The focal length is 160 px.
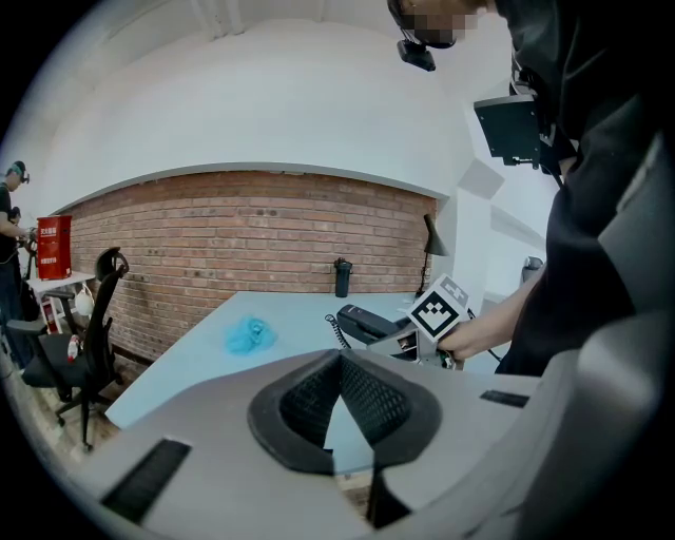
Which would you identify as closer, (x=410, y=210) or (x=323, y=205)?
(x=323, y=205)

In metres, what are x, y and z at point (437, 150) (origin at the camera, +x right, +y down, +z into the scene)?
(0.643, -0.767, 0.788)

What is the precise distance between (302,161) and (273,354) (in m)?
0.79

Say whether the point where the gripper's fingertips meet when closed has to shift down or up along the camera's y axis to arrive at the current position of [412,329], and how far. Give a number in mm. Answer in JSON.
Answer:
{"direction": "down", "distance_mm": 46}

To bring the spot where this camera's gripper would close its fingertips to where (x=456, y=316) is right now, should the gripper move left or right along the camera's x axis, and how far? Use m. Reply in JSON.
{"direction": "right", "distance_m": 0.157}

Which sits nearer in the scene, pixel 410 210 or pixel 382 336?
pixel 382 336

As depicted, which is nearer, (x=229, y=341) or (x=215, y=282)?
(x=229, y=341)

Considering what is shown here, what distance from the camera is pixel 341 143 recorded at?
681mm

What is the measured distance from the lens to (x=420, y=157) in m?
0.77

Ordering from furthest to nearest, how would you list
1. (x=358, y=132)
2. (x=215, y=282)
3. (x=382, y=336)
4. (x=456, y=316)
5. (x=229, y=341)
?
(x=215, y=282) > (x=358, y=132) > (x=229, y=341) > (x=382, y=336) > (x=456, y=316)

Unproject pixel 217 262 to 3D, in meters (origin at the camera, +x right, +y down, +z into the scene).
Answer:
(-0.668, -0.037, 0.768)

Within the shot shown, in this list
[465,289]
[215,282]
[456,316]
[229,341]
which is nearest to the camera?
[456,316]

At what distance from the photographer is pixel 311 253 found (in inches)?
34.38

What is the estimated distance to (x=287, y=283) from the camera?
0.87 m

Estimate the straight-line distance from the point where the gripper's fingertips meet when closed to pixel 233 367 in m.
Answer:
0.35

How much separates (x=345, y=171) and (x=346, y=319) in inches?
28.39

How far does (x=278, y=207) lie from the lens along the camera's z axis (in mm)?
801

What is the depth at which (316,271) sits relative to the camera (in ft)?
2.93

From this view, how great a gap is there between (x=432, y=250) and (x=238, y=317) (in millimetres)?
956

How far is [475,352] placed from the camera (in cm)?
19.0

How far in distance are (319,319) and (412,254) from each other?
0.77 metres

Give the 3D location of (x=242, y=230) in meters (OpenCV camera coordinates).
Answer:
(-0.517, -0.208, 0.776)

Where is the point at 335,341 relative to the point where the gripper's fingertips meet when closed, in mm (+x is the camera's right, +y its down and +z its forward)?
(-13, 164, 343)

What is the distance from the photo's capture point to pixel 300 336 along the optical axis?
1.501 ft

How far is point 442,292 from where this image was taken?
201 mm

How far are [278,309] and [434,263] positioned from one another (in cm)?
103.1

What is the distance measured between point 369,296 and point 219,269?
86.8cm
